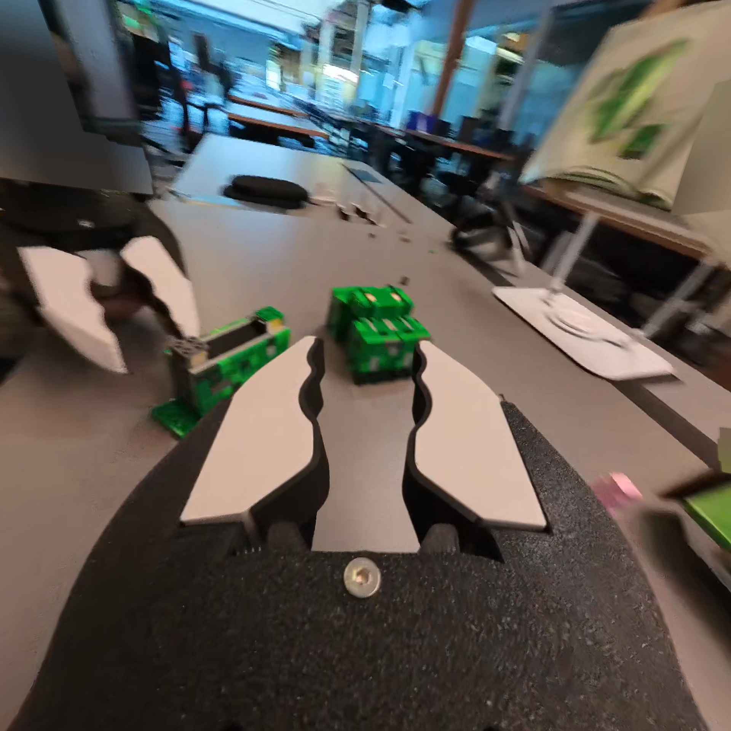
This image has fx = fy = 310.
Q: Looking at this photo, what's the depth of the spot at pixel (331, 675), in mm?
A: approximately 40 mm
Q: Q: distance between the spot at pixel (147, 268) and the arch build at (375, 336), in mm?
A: approximately 173 mm
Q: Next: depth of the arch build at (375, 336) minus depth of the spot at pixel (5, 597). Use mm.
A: approximately 126 mm
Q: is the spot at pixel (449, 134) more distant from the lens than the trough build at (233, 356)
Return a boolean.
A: true
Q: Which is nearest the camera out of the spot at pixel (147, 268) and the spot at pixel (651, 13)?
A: the spot at pixel (147, 268)
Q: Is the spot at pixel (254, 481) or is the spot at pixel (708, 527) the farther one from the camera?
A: the spot at pixel (708, 527)
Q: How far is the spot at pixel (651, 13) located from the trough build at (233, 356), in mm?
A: approximately 626 mm
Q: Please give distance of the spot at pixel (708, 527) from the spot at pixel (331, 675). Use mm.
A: approximately 267 mm
